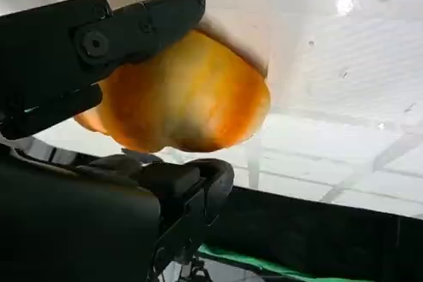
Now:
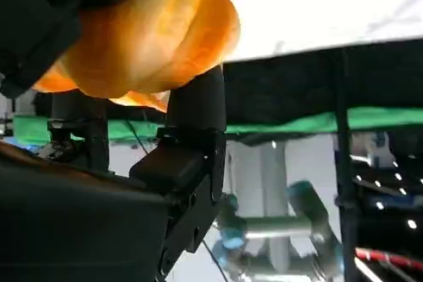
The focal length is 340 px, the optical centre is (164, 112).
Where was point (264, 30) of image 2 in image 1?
[318, 178]
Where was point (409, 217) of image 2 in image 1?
out of view
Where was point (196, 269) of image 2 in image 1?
out of view
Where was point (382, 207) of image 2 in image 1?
out of view
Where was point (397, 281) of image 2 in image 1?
out of view
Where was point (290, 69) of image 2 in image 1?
[334, 218]
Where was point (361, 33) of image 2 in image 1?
out of view
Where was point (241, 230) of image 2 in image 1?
out of view
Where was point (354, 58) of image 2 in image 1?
[409, 228]
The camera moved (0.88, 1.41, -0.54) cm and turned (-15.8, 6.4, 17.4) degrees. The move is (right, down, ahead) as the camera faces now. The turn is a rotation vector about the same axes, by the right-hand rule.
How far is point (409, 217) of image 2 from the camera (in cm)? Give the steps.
In image 1: out of view, so can't triangulate
Depth ≈ 458.3 cm
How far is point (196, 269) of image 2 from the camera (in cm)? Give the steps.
In image 1: out of view, so can't triangulate
Depth ≈ 147.3 cm
